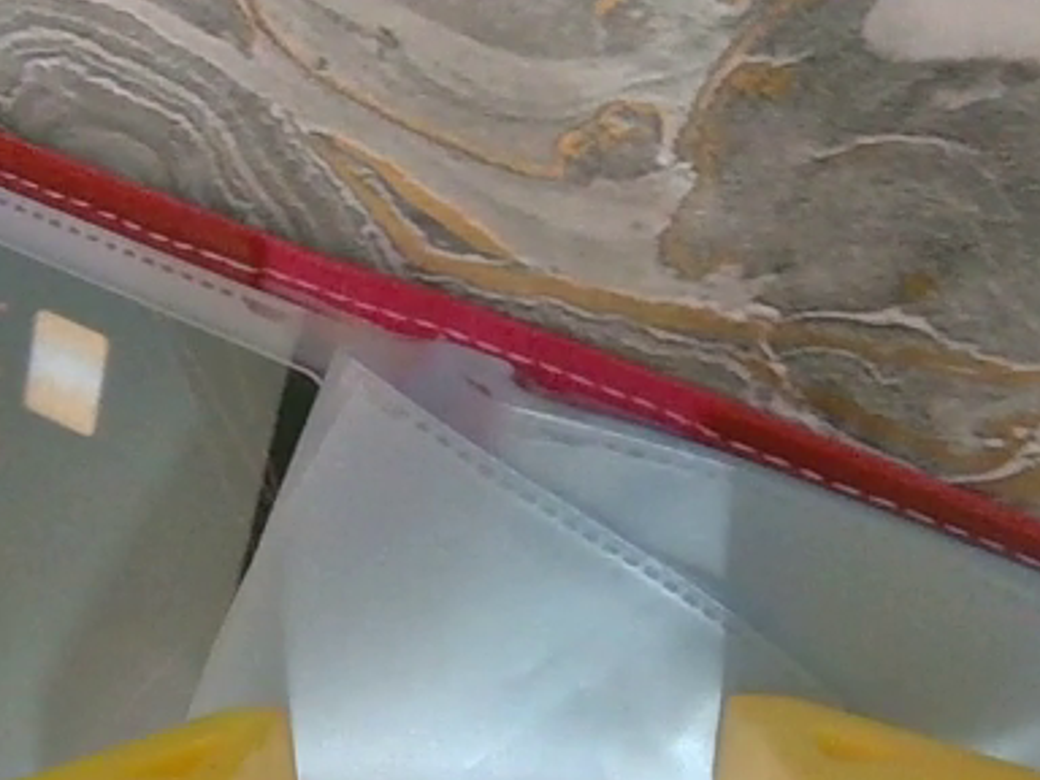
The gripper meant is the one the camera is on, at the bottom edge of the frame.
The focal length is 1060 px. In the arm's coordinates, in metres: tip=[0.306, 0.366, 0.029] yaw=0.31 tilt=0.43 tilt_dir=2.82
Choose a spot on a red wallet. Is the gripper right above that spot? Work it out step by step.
Red wallet: pixel (521, 339)
Going straight down, the gripper lands at: (540, 699)
Gap right in the picture ≈ -0.001 m
Gap up in the picture ≈ 0.035 m
Picture right, in the arm's axes = (cos(yaw), sin(yaw)) = (cos(0.31), sin(0.31)) = (0.952, 0.305)
Picture up, in the arm's axes = (-sin(yaw), cos(yaw)) = (-0.305, 0.952)
Move = gap right * picture right + gap up * picture up = -0.001 * (0.952, 0.305) + 0.035 * (-0.305, 0.952) = (-0.012, 0.033) m
New position = tip + move = (0.306, 0.366) + (-0.012, 0.033) = (0.294, 0.399) m
Length of the move = sqrt((-0.012)^2 + 0.033^2) = 0.035 m
Lined up (within 0.02 m)? 0.035 >= 0.02, so no
